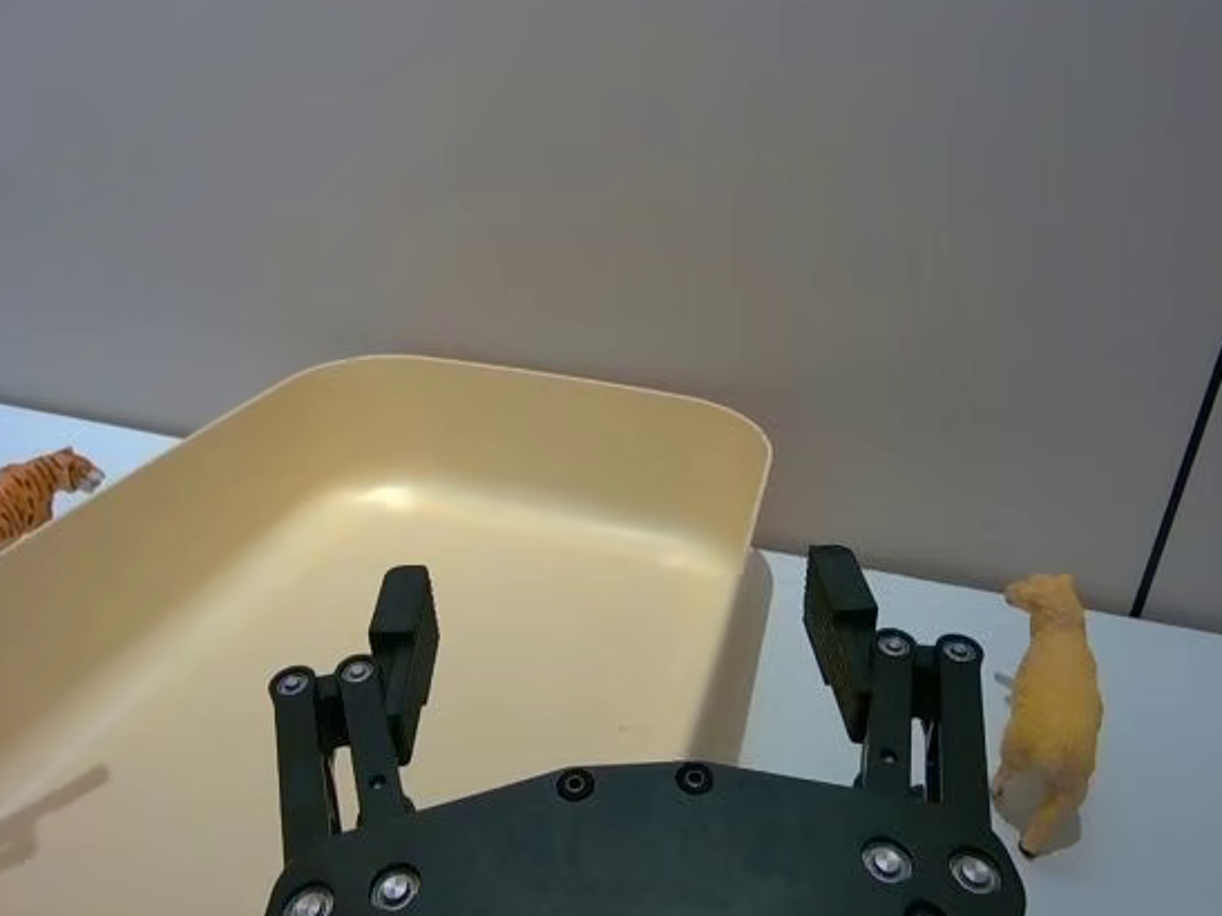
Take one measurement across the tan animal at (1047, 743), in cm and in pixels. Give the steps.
Physical size ≈ 10.2 cm
Edge pixels: (1040, 852), (1059, 574)
Size in the image = √((1059 - 1040)² + (852 - 574)²) = 279 px
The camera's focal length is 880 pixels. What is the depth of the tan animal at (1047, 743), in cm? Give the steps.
Depth = focal length × physical size / size in the image = 880 × 10.2 / 279 = 32.2 cm
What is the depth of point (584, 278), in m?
0.442
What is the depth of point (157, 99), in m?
0.467
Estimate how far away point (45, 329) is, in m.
0.554
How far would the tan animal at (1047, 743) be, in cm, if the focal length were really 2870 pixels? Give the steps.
Depth = focal length × physical size / size in the image = 2870 × 10.2 / 279 = 104.9 cm
